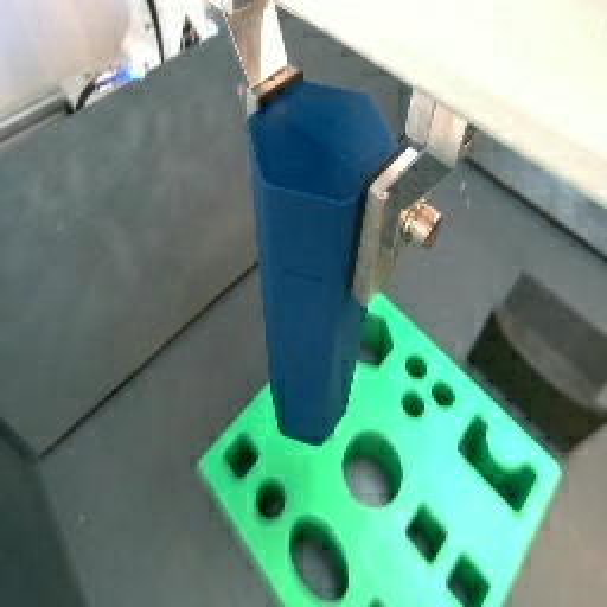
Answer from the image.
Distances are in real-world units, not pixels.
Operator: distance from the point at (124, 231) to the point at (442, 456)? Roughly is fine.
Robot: About 0.37 metres
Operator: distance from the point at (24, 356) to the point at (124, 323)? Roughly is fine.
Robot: About 0.09 metres
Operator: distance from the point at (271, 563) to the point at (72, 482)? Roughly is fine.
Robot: About 0.22 metres
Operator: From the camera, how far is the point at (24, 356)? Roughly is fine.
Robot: About 0.36 metres
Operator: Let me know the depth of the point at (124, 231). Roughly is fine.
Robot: About 0.40 metres
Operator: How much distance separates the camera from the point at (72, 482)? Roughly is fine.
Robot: About 0.37 metres
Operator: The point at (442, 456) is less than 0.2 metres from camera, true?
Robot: No
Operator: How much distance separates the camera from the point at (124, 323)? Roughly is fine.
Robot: About 0.41 metres
